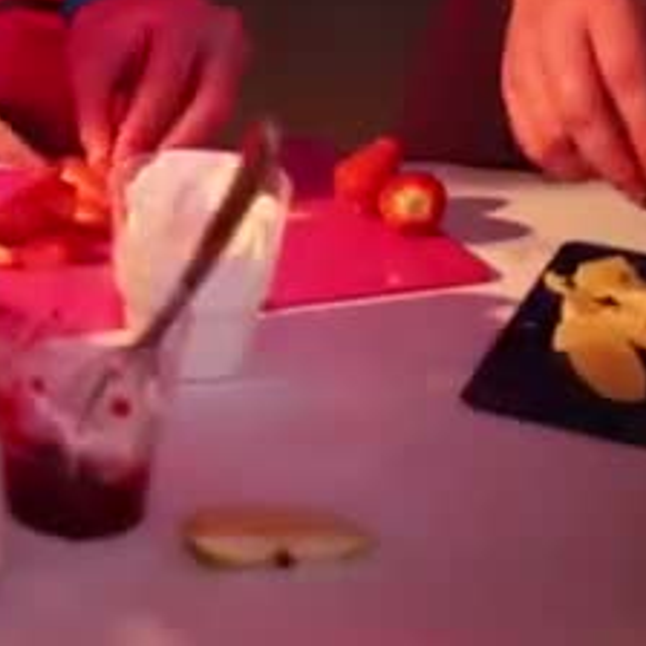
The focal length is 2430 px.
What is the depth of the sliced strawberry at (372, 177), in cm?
127.1
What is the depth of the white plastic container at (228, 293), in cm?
109.6
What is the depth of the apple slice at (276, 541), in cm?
94.0
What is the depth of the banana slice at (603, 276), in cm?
117.4
